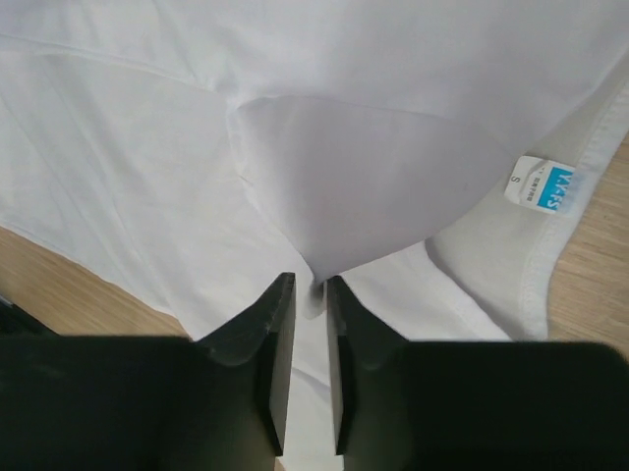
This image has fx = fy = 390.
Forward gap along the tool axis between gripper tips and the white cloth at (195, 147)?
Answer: Roughly 6.3 inches
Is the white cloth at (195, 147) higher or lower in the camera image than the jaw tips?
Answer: Higher
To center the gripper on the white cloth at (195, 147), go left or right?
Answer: Left
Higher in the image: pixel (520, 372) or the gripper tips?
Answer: The gripper tips
